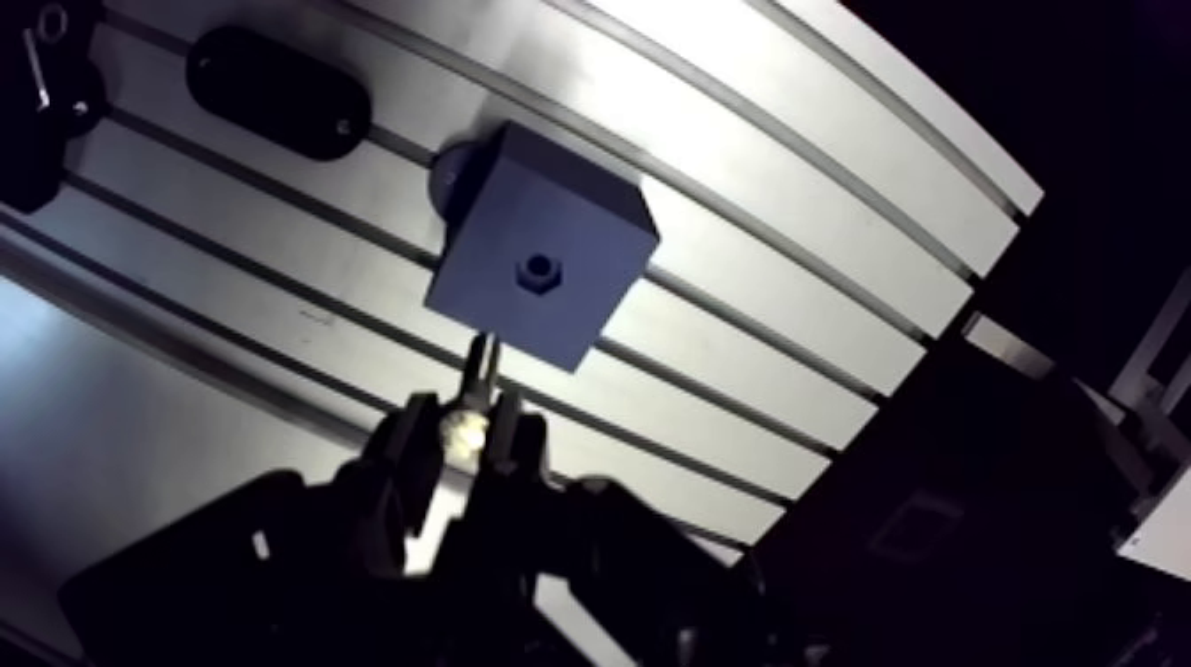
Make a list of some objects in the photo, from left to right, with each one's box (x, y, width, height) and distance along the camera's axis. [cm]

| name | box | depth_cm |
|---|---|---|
| black oval plate | [186, 27, 184, 134] | 28.3 |
| blue-gray box | [425, 122, 234, 249] | 27.1 |

